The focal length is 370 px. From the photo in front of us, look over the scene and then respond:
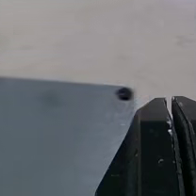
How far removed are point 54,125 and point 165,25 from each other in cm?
15.1

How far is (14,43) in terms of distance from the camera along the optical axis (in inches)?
10.19

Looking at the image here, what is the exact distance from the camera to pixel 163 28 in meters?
0.275

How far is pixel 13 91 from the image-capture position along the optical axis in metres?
0.170

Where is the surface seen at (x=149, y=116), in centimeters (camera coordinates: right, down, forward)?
(1.1, 0.4, 7.9)

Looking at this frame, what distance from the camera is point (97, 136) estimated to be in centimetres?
16.0

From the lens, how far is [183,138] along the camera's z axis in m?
0.074

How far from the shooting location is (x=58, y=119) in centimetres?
16.3

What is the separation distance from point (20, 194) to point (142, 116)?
0.082m

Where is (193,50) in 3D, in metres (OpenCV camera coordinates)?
(0.070, -0.035, 0.266)

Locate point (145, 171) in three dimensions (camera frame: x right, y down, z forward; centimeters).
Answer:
(0.9, 1.3, 6.6)

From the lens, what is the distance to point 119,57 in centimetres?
25.8

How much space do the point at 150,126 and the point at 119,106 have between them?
0.093m

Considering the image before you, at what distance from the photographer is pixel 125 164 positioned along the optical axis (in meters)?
0.070

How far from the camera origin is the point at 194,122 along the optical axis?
2.95 inches
